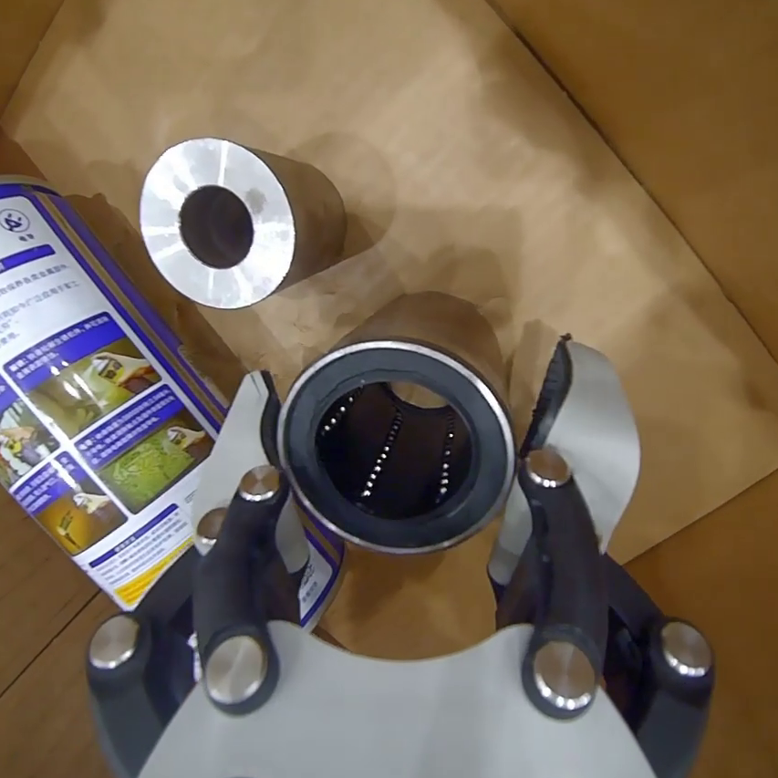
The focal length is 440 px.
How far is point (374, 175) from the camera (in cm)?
13.7
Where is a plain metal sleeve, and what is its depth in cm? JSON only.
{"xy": [232, 222], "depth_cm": 10.8}
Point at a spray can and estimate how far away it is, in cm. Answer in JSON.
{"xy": [15, 347], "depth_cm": 10.5}
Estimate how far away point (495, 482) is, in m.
0.096
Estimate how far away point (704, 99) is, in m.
0.077
